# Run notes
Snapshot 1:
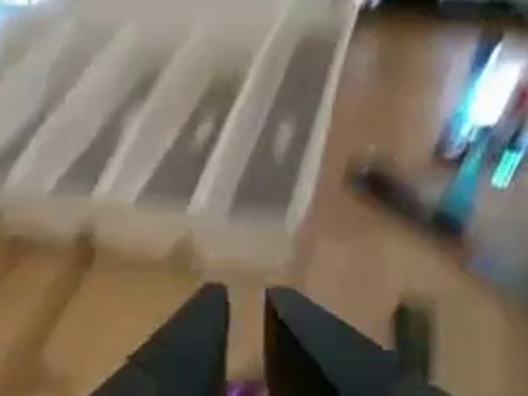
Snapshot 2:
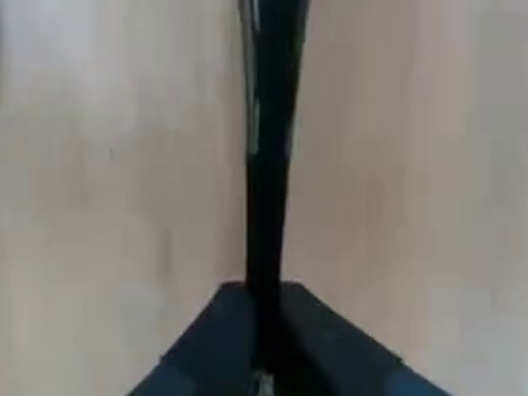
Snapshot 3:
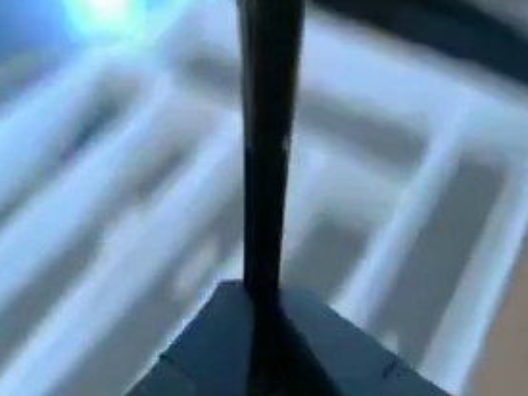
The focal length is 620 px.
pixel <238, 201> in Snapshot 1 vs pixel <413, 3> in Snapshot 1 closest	Pixel <238, 201> in Snapshot 1.
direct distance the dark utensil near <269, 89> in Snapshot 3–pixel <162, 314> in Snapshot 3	0.28 m.
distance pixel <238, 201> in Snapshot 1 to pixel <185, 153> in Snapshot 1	0.07 m.
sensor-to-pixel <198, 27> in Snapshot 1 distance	0.57 m.
